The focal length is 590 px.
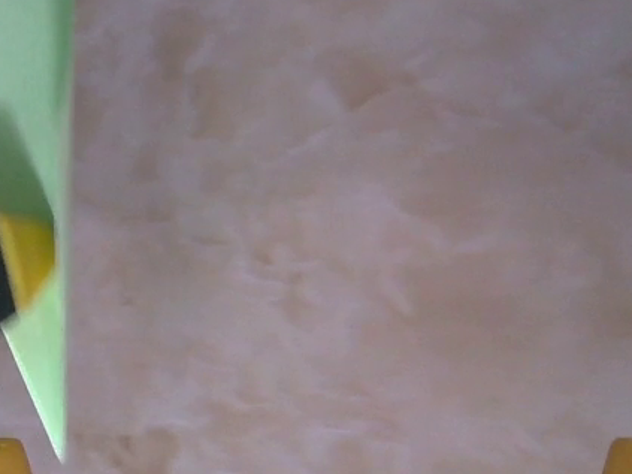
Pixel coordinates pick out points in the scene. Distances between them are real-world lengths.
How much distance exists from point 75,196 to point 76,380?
0.353 feet

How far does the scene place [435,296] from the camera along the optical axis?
21.8 cm

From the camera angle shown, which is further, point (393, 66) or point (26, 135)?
point (393, 66)

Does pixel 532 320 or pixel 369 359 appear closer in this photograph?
pixel 532 320

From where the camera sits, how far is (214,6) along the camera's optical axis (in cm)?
31.7

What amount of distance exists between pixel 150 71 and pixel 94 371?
0.554 ft

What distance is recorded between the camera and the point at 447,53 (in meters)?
0.237

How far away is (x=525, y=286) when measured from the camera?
0.664 ft

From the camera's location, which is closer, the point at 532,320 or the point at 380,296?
the point at 532,320

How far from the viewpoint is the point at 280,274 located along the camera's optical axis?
25.7cm

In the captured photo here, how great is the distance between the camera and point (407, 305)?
0.224 m

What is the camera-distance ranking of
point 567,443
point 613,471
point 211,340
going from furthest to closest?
point 211,340
point 567,443
point 613,471

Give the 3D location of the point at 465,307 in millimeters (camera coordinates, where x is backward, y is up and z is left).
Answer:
(-212, -25, -54)

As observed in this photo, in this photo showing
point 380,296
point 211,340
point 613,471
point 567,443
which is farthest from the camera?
point 211,340

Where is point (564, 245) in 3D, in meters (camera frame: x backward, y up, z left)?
(-0.198, -0.003, -0.084)

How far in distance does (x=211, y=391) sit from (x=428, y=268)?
0.374 feet

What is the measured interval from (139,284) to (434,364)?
0.163 meters

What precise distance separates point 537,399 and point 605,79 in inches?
4.40

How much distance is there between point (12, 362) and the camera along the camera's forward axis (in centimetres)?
34.5

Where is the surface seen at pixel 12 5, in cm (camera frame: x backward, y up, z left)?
(-21.1, 8.4, 10.9)

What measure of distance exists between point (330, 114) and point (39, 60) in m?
0.118

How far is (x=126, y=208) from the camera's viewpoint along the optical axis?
320 millimetres

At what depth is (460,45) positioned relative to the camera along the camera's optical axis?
9.25 inches
